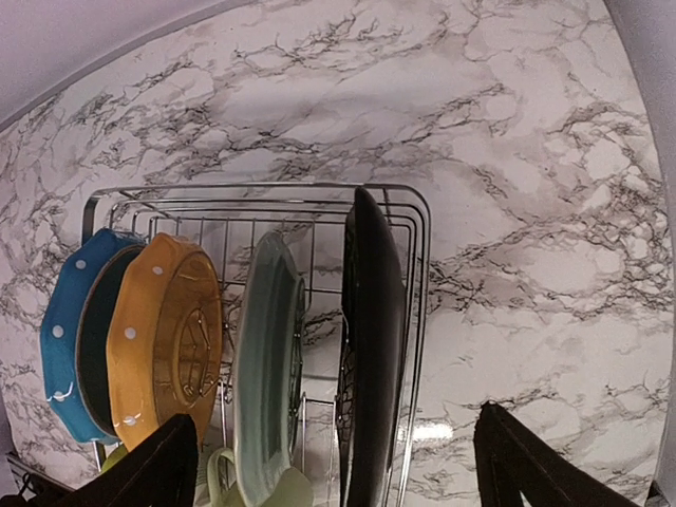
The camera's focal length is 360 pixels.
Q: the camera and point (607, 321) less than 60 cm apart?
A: Yes.
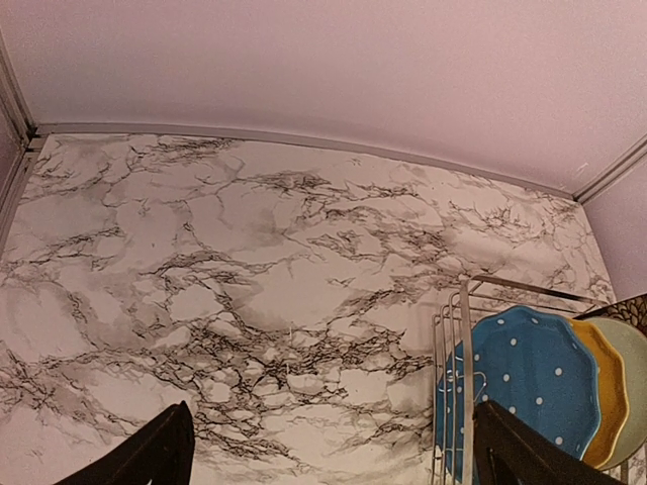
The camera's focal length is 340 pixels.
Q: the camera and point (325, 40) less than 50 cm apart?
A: Yes.
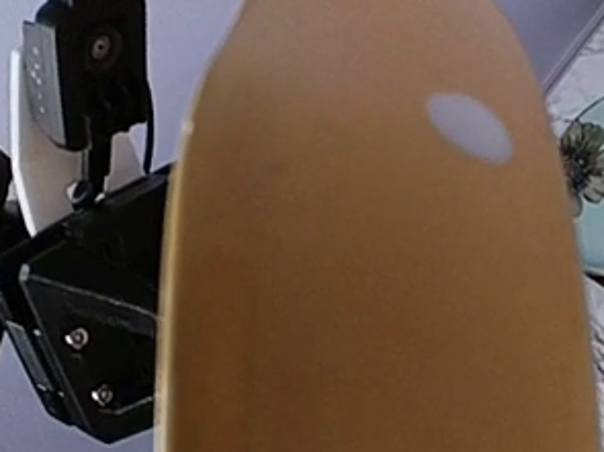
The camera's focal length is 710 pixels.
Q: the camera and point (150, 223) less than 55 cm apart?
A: Yes.
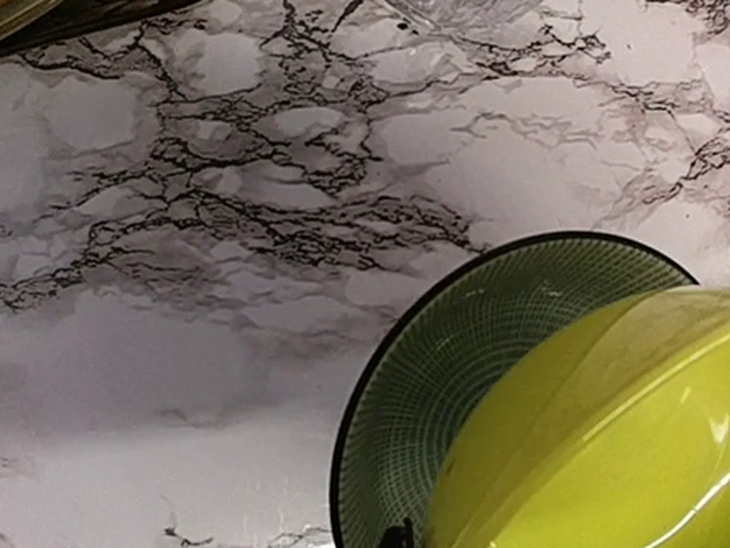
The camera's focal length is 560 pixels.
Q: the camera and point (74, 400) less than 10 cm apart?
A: No.
